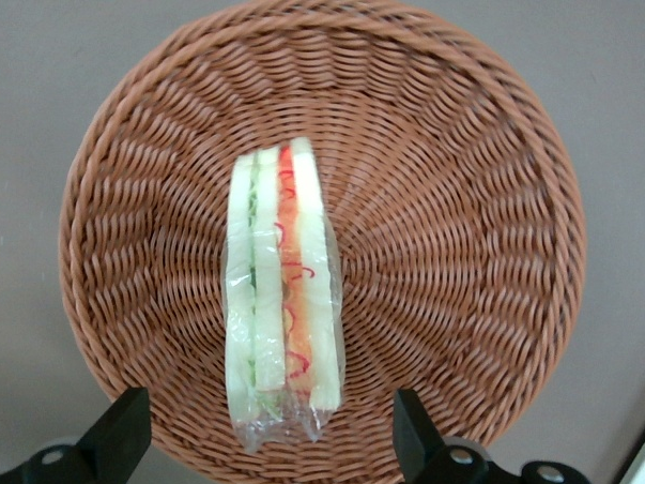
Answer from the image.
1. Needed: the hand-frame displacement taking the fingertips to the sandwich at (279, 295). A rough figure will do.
0.00 meters to the right, 0.04 meters up, 0.02 meters forward.
